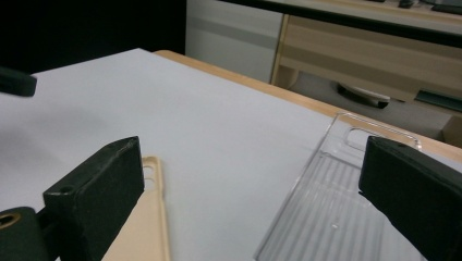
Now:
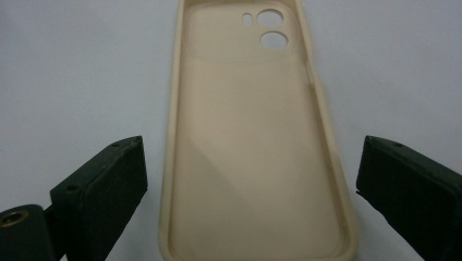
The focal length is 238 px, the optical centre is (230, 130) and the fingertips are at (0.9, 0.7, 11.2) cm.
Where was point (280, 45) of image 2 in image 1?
[150, 185]
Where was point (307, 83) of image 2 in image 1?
[159, 209]
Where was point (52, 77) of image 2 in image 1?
out of view
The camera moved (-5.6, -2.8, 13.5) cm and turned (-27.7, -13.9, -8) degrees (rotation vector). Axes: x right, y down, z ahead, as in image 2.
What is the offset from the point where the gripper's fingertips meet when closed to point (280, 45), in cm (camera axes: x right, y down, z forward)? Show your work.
In image 1: (150, 185)
Lens distortion: small
With the camera's turn undone = (150, 185) rotated by (27.7, 13.9, 8) degrees = (212, 60)
Shift in x = 212 - 280 = -68 px
Pixels from centre = 212 - 230 = -18 px
Depth = (focal length · move right - pixels from centre · move ahead) / shift = (238 · (-5.6) - (-18) · 13.5) / (-68) = (-1332.8 - (-243)) / (-68) = -1089.8 / (-68) = 16.0 cm
Right of the camera = (x - centre x) · depth / focal length = (280 - 230) · 16.0 / 238 = 3.4 cm
Down from the camera = (y - centre y) · depth / focal length = (45 - 130) · 16.0 / 238 = -5.7 cm
From the fingertips = (right, down, depth) - fingertips = (3.4, -5.7, 16.0) - (0.9, 0.7, 11.2) = (2.5, -6.4, 4.8) cm
Between the fingers? no
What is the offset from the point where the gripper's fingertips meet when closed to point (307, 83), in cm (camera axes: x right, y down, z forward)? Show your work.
In image 1: (159, 209)
Lens distortion: small
With the camera's turn undone = (159, 209) rotated by (27.7, 13.9, 8) degrees = (219, 84)
Shift in x = 219 - 307 = -88 px
Pixels from centre = 219 - 230 = -11 px
Depth = (focal length · move right - pixels from centre · move ahead) / shift = (238 · (-5.6) - (-11) · 13.5) / (-88) = (-1332.8 - (-148.5)) / (-88) = -1184.3 / (-88) = 13.5 cm
Right of the camera = (x - centre x) · depth / focal length = (307 - 230) · 13.5 / 238 = 4.4 cm
Down from the camera = (y - centre y) · depth / focal length = (83 - 130) · 13.5 / 238 = -2.7 cm
From the fingertips = (right, down, depth) - fingertips = (4.4, -2.7, 13.5) - (0.9, 0.7, 11.2) = (3.5, -3.4, 2.3) cm
Between the fingers? no
